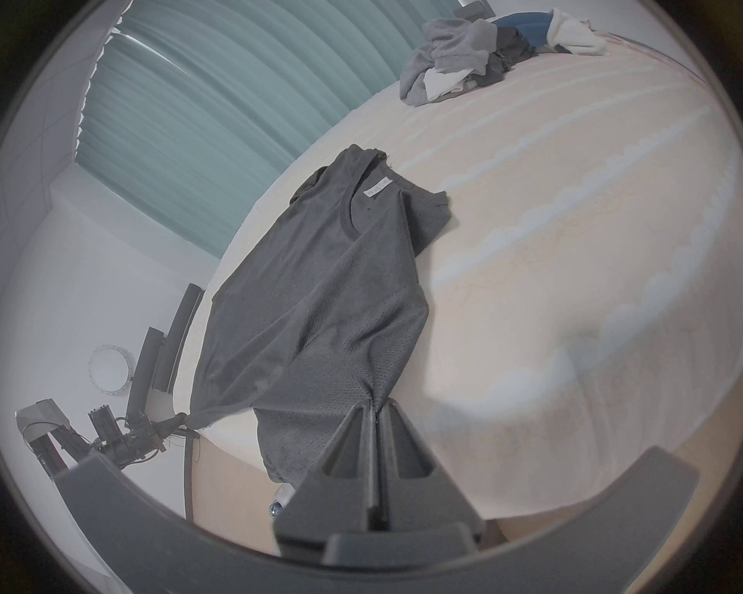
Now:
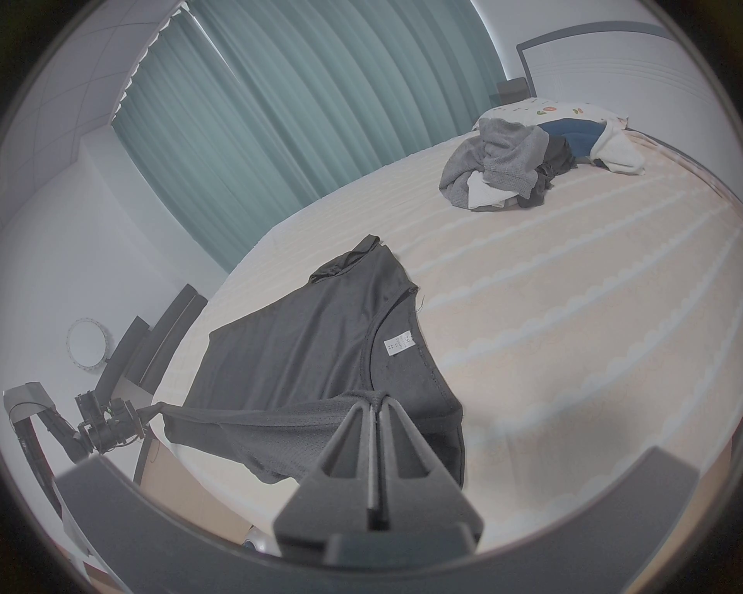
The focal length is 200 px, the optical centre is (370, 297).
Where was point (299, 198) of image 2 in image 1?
[275, 167]
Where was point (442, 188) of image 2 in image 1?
[403, 97]
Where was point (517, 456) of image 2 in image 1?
[532, 261]
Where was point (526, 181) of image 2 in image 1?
[476, 57]
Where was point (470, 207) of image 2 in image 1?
[430, 99]
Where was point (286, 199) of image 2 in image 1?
[263, 171]
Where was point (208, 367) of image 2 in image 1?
[211, 329]
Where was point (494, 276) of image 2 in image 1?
[459, 131]
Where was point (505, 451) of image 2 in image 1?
[512, 259]
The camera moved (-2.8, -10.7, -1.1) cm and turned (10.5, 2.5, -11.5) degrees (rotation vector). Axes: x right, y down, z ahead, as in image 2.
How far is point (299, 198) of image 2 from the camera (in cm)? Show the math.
In image 1: (275, 167)
Lens distortion: too large to triangulate
Depth by eye ≈ 158.6 cm
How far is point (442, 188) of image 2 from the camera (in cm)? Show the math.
In image 1: (403, 97)
Lens distortion: too large to triangulate
Depth by eye ≈ 42.5 cm
